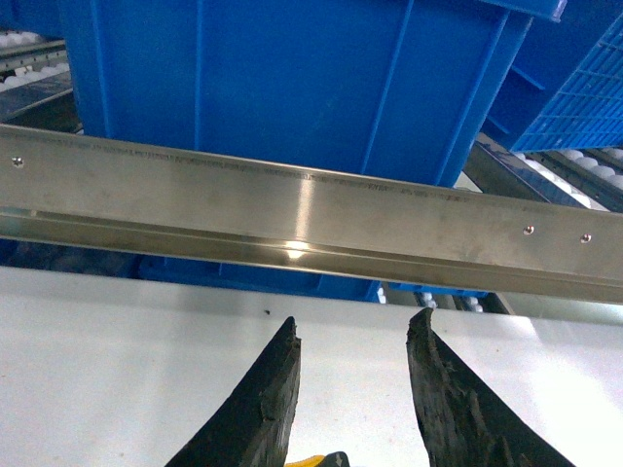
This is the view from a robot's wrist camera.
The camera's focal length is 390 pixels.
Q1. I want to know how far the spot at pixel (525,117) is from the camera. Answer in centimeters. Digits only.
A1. 52.8

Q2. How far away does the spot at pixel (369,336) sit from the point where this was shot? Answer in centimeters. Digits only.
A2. 40.4

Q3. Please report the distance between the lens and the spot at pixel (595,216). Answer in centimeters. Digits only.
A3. 33.1

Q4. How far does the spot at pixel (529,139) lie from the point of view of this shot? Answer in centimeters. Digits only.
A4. 56.3

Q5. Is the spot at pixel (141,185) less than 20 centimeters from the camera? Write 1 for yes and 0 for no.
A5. 0

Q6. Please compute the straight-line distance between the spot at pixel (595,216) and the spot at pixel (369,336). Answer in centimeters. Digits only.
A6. 23.1

